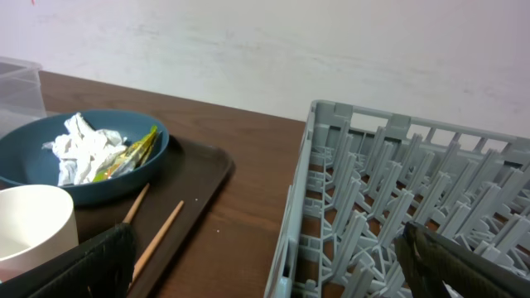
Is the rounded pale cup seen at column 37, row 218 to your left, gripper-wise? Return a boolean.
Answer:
true
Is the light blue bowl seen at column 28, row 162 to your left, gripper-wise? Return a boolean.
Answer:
true
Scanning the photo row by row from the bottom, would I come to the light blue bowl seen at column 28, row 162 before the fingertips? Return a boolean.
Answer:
False.
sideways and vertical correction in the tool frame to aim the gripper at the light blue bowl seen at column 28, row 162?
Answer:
It's 12.3 inches left and 3.7 inches down in the gripper's frame.
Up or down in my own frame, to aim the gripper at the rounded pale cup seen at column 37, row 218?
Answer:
Move the gripper down.
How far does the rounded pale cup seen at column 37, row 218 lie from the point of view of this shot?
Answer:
I'd say 8.6 inches.
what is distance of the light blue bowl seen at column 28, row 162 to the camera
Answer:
Around 13.9 inches.
